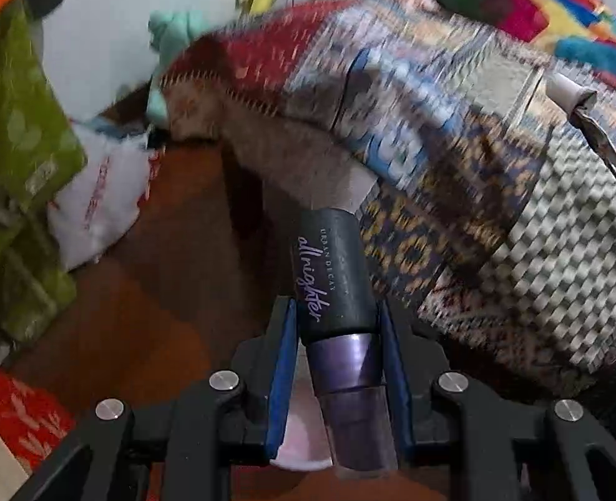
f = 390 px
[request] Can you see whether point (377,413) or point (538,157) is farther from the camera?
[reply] point (538,157)
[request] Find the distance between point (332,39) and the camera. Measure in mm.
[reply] 385
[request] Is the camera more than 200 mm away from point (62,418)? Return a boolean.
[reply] True
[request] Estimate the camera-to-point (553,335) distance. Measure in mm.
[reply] 359
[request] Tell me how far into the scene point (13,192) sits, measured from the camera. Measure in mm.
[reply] 397
